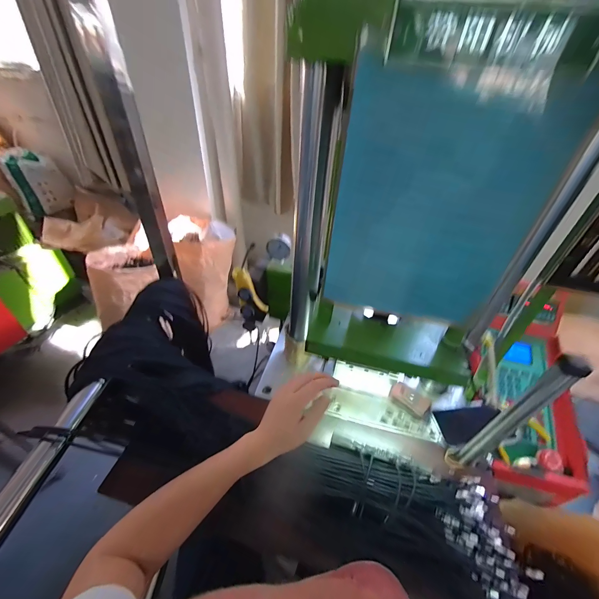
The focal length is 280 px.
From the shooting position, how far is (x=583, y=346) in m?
1.773

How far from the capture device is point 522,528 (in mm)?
699

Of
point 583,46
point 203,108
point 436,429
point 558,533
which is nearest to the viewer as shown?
point 583,46

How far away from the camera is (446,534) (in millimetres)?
415

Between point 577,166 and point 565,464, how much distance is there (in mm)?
595

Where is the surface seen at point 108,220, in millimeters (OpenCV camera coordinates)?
(-1514, -629, 2203)

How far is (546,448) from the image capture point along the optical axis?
0.583 metres

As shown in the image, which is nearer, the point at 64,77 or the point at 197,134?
the point at 197,134

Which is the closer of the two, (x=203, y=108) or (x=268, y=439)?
(x=268, y=439)

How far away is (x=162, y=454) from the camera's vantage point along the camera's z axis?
0.543m

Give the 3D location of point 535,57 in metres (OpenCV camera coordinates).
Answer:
(0.192, -0.197, 0.226)

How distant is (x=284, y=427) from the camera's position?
375mm

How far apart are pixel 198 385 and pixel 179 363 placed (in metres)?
0.077

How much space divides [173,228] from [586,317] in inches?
105.63

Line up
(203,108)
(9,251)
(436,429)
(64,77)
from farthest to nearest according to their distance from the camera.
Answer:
(64,77) > (9,251) > (203,108) > (436,429)

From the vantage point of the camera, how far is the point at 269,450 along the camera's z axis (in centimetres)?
37.9

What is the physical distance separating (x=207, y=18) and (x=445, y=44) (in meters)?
1.727

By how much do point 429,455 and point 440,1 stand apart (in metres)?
0.662

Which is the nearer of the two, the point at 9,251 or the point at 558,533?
the point at 558,533

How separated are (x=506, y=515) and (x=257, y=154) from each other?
7.347ft

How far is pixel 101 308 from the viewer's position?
1.230 metres

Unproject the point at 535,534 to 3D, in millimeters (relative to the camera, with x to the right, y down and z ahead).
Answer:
(572, 571, 675)

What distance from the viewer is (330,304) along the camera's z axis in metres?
0.467
